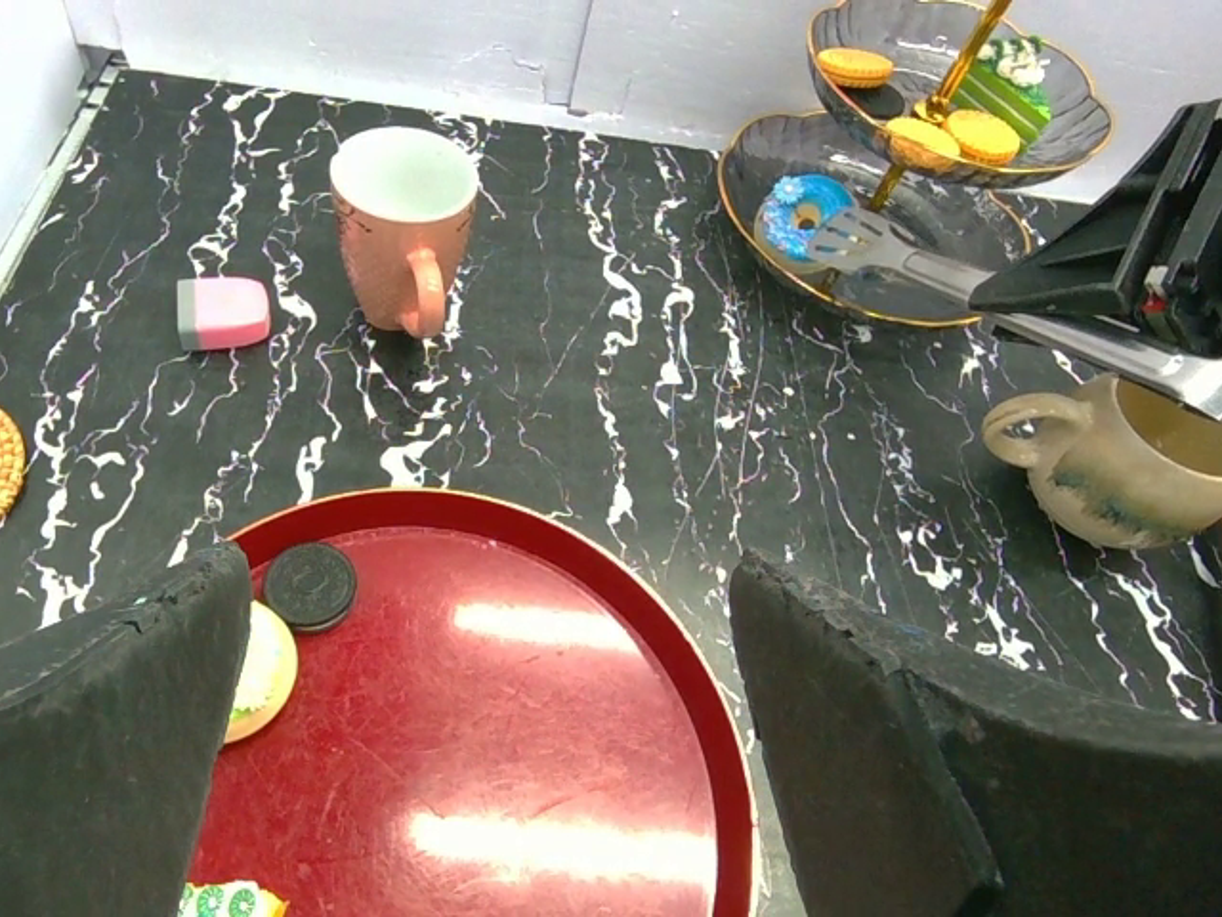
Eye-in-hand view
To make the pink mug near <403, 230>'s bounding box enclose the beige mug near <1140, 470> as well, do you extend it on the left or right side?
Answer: right
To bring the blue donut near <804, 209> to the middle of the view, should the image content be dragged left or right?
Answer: left
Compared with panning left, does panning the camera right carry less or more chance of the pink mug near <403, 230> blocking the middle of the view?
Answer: less
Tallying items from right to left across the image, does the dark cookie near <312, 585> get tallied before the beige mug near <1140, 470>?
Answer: no
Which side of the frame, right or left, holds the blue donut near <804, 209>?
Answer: right
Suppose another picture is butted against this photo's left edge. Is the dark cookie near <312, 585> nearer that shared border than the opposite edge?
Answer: yes
